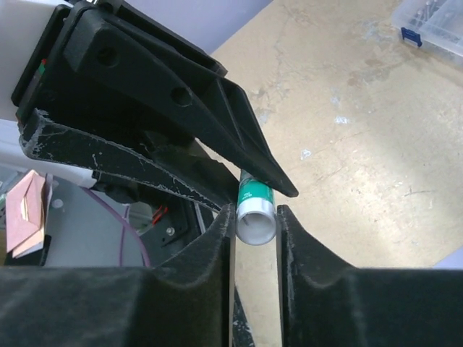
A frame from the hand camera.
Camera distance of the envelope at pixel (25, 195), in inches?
The depth is 31.0 in.

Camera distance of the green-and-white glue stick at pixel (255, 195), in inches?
The depth is 6.0 in.

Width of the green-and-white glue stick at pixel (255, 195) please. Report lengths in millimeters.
17 mm or so.

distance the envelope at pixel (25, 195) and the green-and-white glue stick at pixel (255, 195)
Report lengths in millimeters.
Approximately 870 mm.

